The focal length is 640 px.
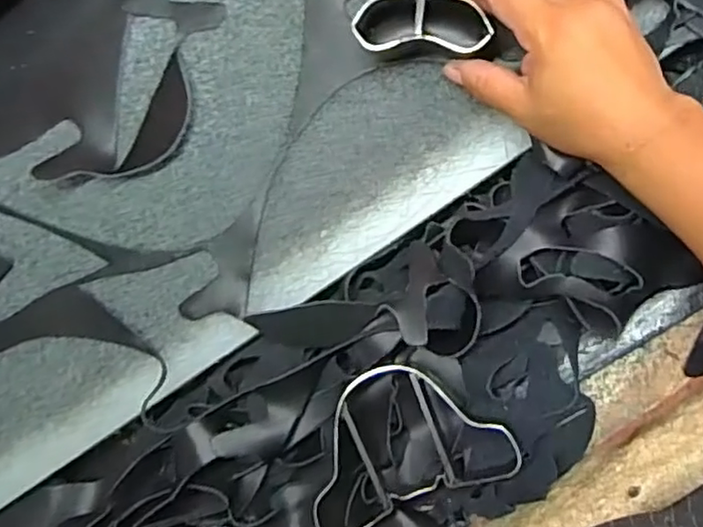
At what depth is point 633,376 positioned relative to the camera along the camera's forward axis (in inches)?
15.74

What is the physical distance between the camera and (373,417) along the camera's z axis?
432 mm

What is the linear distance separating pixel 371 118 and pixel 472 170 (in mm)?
71

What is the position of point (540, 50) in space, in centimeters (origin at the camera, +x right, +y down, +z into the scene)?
(9.7, -10.9, 31.6)

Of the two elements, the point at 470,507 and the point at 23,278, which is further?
the point at 23,278

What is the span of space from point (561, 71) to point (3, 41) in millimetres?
354

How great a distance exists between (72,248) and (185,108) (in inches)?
4.70

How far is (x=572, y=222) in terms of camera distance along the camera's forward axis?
0.384m

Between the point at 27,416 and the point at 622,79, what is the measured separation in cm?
43.3

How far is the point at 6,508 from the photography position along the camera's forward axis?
0.490m

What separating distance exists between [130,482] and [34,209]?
190 mm

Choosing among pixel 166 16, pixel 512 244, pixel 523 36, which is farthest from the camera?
pixel 166 16

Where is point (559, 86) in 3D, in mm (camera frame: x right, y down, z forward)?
(108, -92, 318)

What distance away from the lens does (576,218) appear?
38.4cm

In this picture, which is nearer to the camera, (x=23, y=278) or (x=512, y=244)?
(x=512, y=244)

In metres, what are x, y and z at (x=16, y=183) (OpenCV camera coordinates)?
(-0.215, -0.053, 0.457)

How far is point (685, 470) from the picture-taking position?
36.2 cm

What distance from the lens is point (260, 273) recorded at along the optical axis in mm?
428

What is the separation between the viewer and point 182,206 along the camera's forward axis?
1.428 feet

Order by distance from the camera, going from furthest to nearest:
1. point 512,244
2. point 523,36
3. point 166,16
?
point 166,16 → point 512,244 → point 523,36

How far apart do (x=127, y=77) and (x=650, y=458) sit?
406 mm

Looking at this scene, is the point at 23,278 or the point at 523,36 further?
the point at 23,278

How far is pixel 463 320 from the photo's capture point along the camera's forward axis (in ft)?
1.293
